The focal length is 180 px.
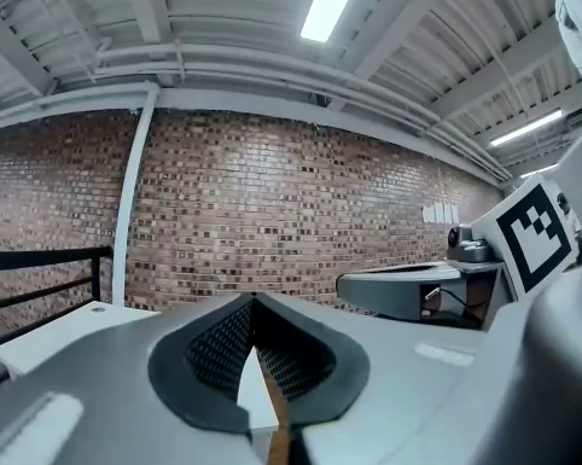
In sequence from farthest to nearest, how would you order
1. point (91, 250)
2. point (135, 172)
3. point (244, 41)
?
1. point (244, 41)
2. point (135, 172)
3. point (91, 250)

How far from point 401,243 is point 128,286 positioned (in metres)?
2.843

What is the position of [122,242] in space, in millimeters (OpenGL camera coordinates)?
(-1239, -117, -1018)

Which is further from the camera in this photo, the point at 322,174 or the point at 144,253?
the point at 322,174

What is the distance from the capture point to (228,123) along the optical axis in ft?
4.785

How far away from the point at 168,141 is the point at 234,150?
627mm

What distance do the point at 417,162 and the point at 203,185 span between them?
2.845m

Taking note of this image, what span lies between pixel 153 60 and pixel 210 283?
207.4 centimetres

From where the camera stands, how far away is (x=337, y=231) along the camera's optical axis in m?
1.811

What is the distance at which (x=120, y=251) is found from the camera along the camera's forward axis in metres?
1.008

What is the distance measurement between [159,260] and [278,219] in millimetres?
1067

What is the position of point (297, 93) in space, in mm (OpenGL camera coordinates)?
(146, 1692, -1879)

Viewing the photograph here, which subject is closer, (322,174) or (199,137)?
(199,137)

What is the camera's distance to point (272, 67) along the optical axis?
140.1 cm

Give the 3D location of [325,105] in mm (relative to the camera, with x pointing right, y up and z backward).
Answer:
(458, 1460, -1850)

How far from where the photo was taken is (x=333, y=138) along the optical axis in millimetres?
1854

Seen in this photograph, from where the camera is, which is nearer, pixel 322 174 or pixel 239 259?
pixel 239 259

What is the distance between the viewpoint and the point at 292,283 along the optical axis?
5.374 ft

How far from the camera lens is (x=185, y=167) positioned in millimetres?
1322

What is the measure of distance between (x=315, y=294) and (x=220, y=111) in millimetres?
1975

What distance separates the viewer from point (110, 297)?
1.071m

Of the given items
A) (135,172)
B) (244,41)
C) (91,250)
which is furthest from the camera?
(244,41)

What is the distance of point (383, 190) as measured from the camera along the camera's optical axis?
2060 millimetres
